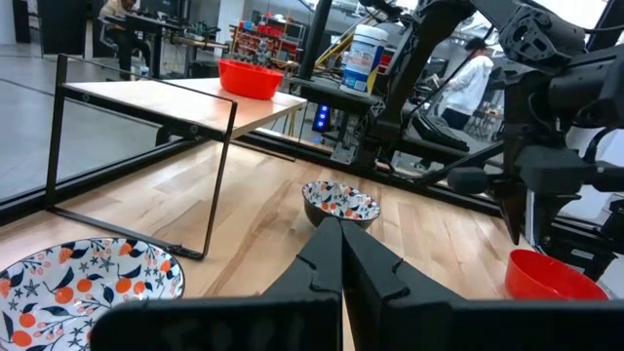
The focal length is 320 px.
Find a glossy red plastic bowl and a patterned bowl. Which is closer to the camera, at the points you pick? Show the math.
Glossy red plastic bowl: pixel (250, 81), depth ≈ 69.1 cm
Patterned bowl: pixel (63, 286), depth ≈ 28.6 cm
Depths: 28.6 < 69.1
Closer: patterned bowl
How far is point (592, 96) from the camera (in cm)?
31.8
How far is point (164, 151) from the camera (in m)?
0.723
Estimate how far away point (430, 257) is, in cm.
61.9
